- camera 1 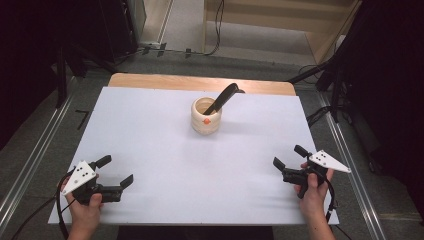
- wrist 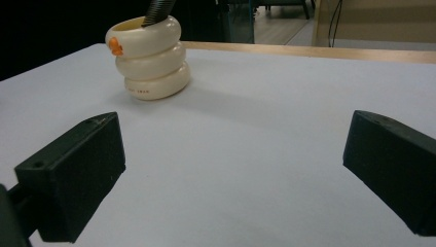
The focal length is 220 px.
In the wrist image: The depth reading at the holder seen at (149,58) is 291 mm.
